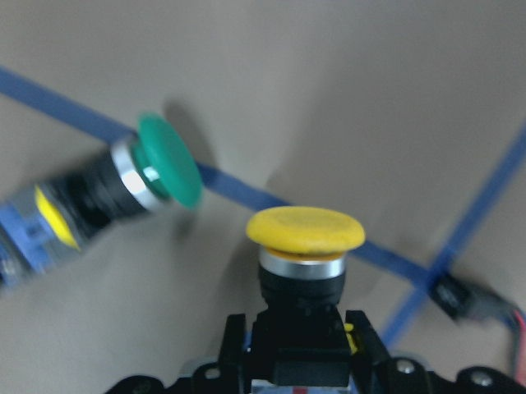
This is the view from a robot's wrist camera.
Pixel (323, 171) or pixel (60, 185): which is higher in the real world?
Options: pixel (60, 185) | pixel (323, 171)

pixel (60, 185)

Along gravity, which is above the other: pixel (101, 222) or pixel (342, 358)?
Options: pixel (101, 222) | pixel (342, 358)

pixel (342, 358)

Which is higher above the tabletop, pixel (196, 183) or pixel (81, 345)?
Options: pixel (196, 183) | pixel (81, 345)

pixel (196, 183)

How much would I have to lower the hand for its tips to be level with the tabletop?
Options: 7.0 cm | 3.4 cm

3.4 cm

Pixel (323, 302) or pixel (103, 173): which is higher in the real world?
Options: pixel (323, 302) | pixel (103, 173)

pixel (323, 302)

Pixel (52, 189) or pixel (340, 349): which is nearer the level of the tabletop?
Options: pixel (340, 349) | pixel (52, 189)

pixel (52, 189)

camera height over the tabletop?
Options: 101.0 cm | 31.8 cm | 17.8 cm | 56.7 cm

17.8 cm

